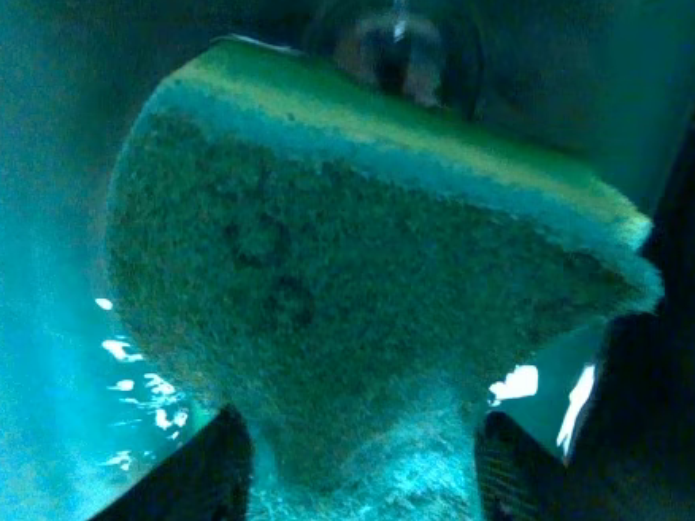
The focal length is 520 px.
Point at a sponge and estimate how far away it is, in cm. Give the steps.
Position in the image: (357, 246)
Edge pixels: (110, 198), (528, 358)
Span in pixels = sqrt((528 - 110)**2 + (358 - 198)**2) = 448 px
True span ~ 6.1 cm
Depth = focal length * true span / span in pixels = 520 * 6.1 / 448 = 7.1 cm
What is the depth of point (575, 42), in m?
0.080
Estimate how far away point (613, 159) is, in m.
0.089
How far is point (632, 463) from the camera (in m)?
0.101
